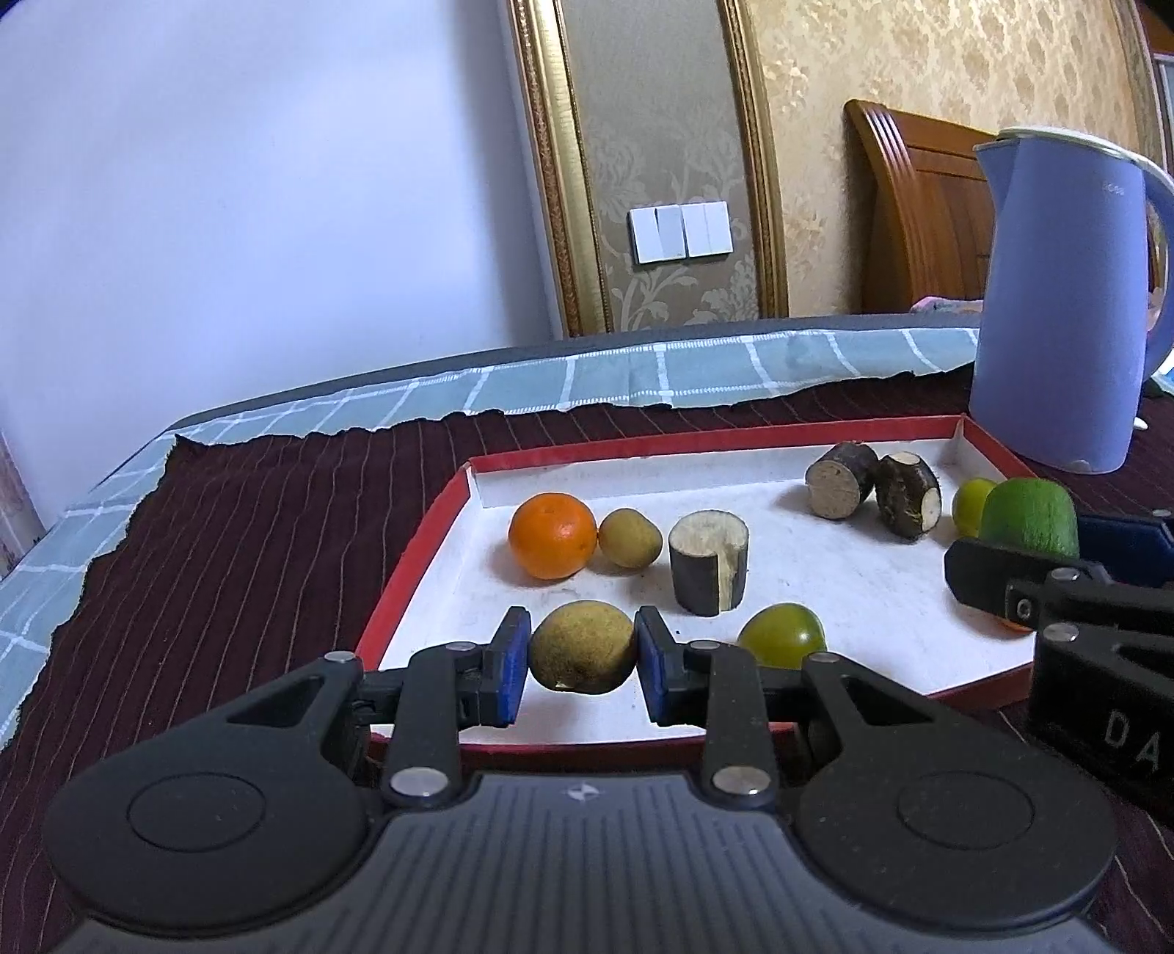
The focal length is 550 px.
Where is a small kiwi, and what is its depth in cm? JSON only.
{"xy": [629, 538], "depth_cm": 25.4}
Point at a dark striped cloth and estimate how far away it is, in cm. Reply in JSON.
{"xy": [258, 558], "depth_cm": 32.3}
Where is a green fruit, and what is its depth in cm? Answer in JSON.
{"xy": [780, 634], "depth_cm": 17.7}
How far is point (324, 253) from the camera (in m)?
0.787
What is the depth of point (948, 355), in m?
0.457
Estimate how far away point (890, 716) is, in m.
0.075
